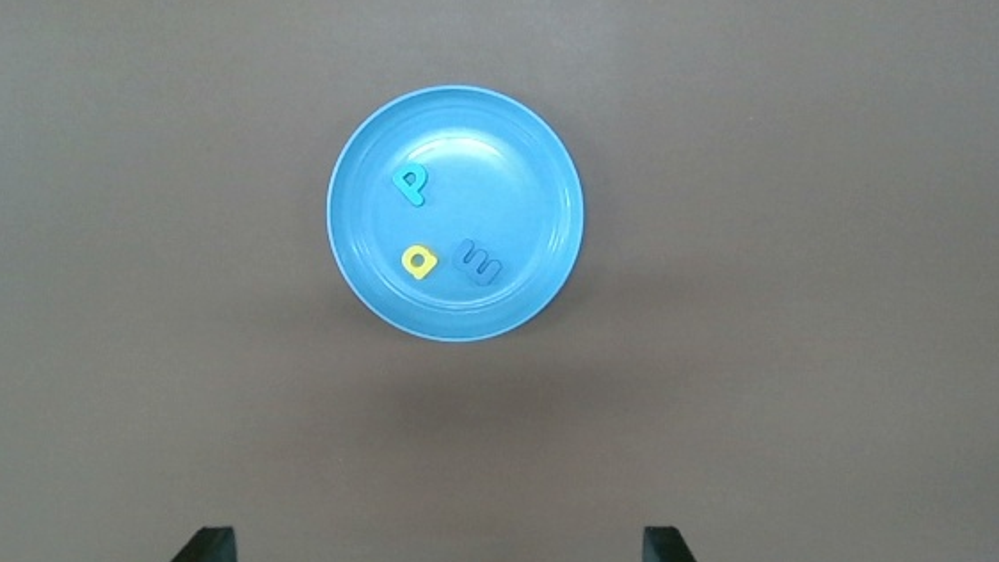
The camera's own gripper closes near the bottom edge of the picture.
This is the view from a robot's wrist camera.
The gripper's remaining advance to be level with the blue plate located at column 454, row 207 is 0.392 metres.
